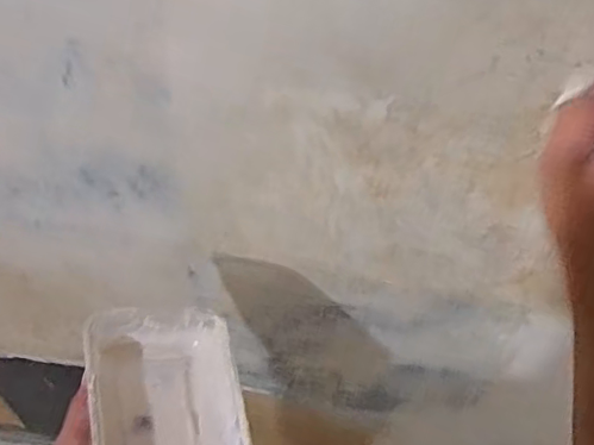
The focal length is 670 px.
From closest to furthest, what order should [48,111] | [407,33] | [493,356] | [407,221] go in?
[407,33] → [48,111] → [407,221] → [493,356]

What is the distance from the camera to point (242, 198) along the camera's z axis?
63.0 centimetres

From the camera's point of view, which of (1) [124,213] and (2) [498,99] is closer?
(2) [498,99]

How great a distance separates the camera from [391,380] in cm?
94.2

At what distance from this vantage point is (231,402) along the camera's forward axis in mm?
524

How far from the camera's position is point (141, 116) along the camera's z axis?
56.7 centimetres

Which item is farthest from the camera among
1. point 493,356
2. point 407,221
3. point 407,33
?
point 493,356

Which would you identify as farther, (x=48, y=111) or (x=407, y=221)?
(x=407, y=221)

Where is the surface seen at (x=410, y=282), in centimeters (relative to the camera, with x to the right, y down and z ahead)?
(12.0, 6.5, 72.1)

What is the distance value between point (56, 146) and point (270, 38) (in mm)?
246

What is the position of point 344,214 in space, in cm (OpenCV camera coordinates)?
(4.4, -0.6, 63.3)

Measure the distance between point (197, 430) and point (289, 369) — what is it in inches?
17.21

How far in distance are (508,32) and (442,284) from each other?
1.082 feet

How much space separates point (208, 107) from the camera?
546 mm

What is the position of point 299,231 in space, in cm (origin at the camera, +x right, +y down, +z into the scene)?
(0.2, 1.0, 66.5)

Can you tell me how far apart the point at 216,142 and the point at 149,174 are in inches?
3.51

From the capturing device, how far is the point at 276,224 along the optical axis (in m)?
0.657

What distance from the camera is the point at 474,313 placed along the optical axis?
0.761m

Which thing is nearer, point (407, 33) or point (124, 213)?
point (407, 33)

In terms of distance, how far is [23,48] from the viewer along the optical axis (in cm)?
52.2

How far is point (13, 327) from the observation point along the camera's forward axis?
96.8 centimetres

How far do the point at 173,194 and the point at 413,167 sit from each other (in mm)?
232

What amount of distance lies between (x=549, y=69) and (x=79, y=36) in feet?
1.102
